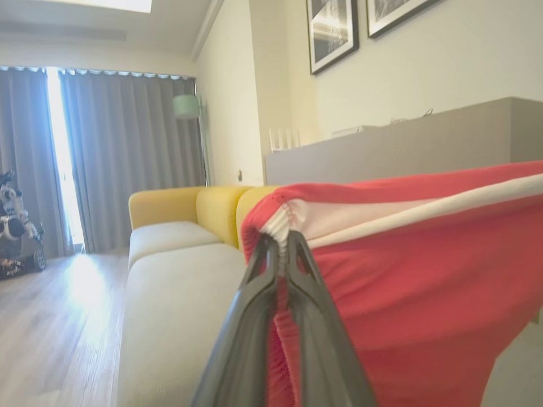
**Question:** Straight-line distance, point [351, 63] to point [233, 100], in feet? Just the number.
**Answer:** 4.0

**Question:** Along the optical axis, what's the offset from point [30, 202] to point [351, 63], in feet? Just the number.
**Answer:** -4.8

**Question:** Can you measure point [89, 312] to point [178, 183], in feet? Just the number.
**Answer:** 7.3

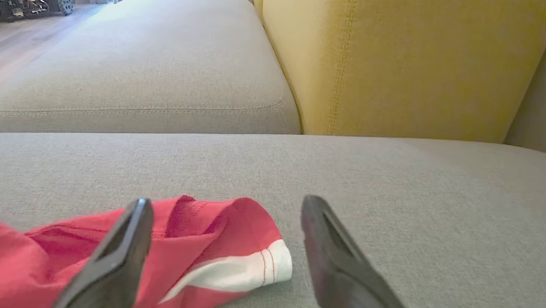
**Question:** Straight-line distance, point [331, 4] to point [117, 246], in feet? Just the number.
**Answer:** 1.7

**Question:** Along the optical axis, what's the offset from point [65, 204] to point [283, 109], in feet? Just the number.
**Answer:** 1.2

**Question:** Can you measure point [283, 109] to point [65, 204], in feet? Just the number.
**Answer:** 1.4

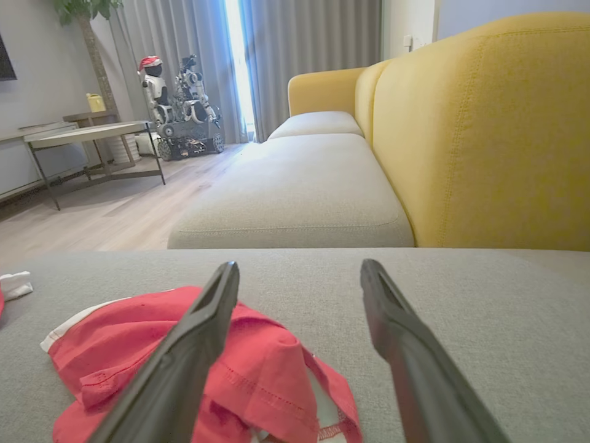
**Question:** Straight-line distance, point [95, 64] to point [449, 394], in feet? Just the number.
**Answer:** 13.0

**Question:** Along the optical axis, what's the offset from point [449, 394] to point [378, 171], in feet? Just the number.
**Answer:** 2.9

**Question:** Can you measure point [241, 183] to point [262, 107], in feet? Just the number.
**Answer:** 10.3

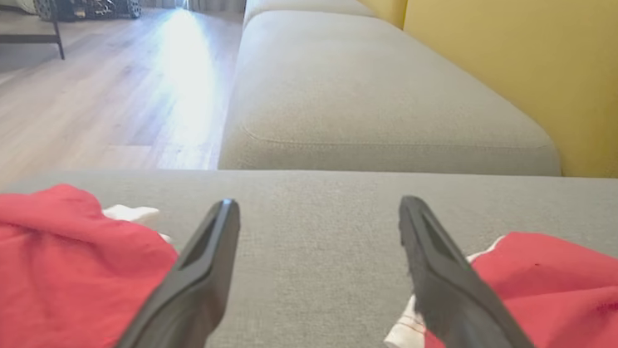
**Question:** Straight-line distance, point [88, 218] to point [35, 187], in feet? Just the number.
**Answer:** 0.6

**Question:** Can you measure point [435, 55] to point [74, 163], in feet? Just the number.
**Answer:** 3.4

